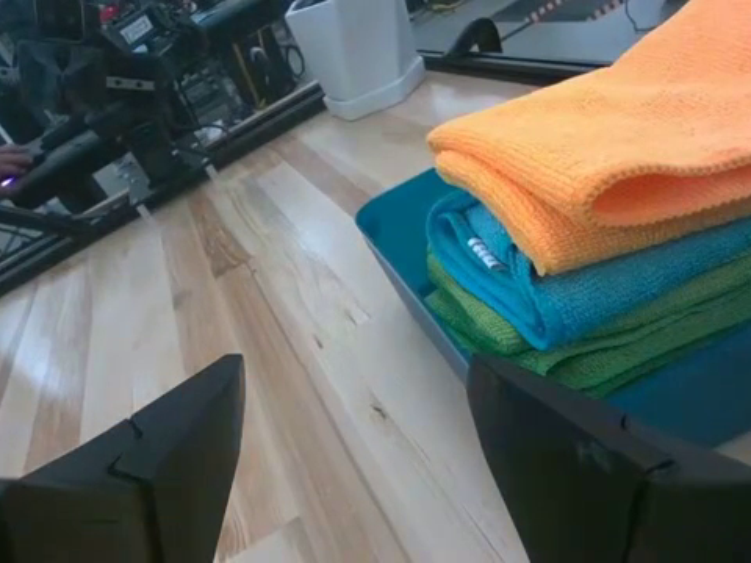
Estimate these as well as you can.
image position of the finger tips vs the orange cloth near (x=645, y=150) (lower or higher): lower
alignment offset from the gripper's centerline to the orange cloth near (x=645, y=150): 9.4 centimetres to the right, 4.0 centimetres up
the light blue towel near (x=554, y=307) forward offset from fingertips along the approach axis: 5.7 centimetres
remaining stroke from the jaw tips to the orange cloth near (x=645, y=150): 6.5 centimetres
